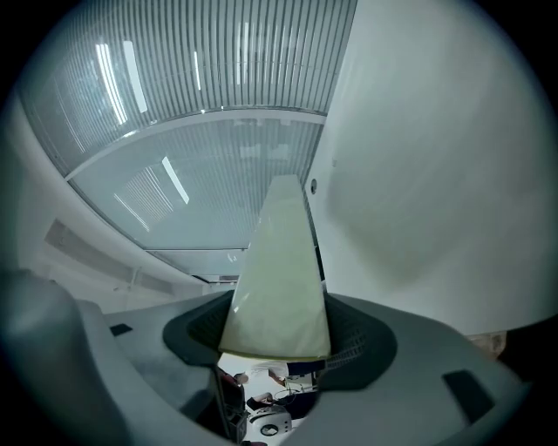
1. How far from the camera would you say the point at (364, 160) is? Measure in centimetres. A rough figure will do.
Roughly 25 centimetres.
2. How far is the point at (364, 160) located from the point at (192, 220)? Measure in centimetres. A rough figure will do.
The distance is about 95 centimetres.
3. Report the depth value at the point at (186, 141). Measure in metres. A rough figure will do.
Its depth is about 0.39 metres.
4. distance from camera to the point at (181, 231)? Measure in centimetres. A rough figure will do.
I'd estimate 88 centimetres.
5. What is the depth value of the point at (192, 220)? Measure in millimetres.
787 millimetres.
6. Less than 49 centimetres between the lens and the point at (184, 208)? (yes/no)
no
